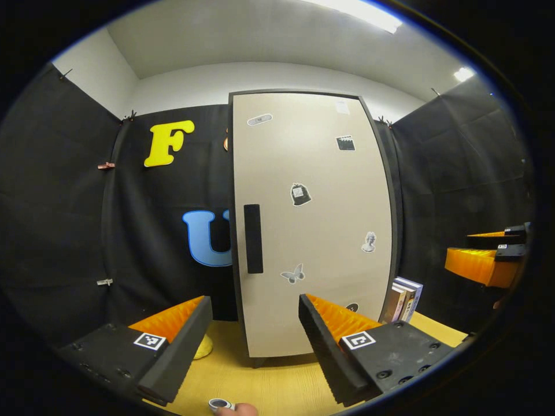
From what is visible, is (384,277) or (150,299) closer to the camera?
(384,277)

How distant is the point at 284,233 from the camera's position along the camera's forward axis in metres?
0.356

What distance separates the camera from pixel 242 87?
96.7 centimetres

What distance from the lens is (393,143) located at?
1.033 meters

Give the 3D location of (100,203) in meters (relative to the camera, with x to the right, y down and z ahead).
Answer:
(-0.863, -0.029, 0.596)

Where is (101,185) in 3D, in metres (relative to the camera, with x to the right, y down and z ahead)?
(-0.877, -0.139, 0.608)

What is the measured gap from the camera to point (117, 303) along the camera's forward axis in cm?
53.8

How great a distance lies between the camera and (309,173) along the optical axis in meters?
0.372

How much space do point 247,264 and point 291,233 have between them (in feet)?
0.371

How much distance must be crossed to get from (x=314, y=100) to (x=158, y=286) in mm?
1039

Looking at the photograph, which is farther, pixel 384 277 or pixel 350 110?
pixel 350 110

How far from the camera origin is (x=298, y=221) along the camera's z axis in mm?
360

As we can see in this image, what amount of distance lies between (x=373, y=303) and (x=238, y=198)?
0.413 m

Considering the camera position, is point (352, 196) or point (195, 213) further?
point (195, 213)

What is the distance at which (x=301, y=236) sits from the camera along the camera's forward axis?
356 mm

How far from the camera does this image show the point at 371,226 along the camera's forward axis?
0.360 meters

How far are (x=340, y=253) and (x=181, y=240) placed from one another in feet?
2.172

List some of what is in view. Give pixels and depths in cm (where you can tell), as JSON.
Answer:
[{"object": "cabinet", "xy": [313, 226], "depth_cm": 35.9}, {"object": "yellow bumpy fruit", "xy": [203, 346], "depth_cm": 38.8}, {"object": "wooden tabletop", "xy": [267, 387]}, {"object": "dark vertical handle", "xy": [253, 237], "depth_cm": 35.2}, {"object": "bottle", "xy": [219, 404]}]
